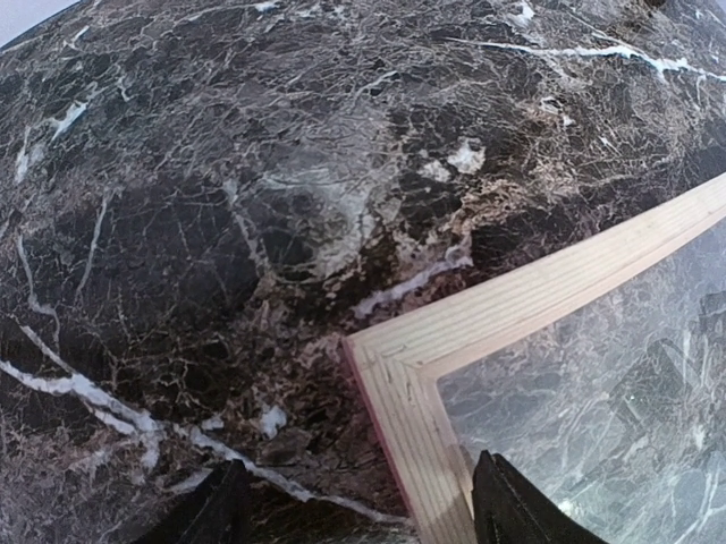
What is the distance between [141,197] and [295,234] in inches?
2.19

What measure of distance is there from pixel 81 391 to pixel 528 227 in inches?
6.37

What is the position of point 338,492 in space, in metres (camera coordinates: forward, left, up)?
(0.103, 0.004, -0.065)

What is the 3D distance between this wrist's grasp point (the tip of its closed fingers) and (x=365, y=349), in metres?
0.036

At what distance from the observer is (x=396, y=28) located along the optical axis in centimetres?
14.2

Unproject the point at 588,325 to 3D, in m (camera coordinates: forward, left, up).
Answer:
(0.122, -0.084, -0.019)

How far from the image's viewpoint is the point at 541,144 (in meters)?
0.136

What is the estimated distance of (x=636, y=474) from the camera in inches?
4.37

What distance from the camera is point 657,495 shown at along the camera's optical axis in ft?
0.359

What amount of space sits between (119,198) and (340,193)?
77 mm

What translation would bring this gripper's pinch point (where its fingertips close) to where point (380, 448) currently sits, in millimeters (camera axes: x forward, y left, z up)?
(15, -6, 2)

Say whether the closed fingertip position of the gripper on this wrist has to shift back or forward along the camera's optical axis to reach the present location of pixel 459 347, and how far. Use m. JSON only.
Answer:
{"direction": "forward", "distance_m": 0.019}

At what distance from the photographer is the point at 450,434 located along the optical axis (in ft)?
0.354

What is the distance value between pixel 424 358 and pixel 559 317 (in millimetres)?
52

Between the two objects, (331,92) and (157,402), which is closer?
(157,402)

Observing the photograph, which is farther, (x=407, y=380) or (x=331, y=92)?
(x=331, y=92)

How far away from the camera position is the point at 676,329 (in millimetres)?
126

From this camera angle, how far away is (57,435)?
97mm

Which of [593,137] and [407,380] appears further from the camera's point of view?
[593,137]

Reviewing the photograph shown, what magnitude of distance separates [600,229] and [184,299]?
152mm

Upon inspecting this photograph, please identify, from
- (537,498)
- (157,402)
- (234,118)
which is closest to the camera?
(537,498)

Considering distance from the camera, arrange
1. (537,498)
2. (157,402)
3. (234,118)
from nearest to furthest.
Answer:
(537,498) → (157,402) → (234,118)

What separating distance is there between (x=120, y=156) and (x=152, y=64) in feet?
0.147

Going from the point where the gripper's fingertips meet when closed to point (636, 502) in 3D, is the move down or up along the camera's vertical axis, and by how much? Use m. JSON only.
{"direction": "down", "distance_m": 0.038}

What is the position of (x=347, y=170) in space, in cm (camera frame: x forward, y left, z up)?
(12.5, 0.2, 3.4)

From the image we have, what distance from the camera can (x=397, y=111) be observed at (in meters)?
0.132

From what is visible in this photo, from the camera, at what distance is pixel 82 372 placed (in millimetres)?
103
